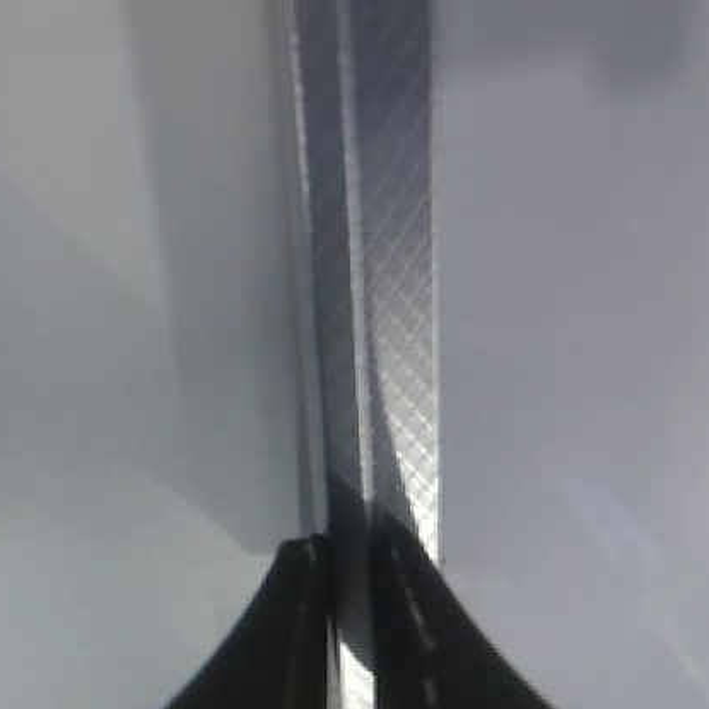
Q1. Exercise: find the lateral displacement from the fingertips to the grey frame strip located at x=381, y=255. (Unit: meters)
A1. 0.004m to the right

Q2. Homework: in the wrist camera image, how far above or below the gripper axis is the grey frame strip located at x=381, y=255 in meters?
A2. 0.049m up

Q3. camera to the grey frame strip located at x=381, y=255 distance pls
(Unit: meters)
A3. 0.109m

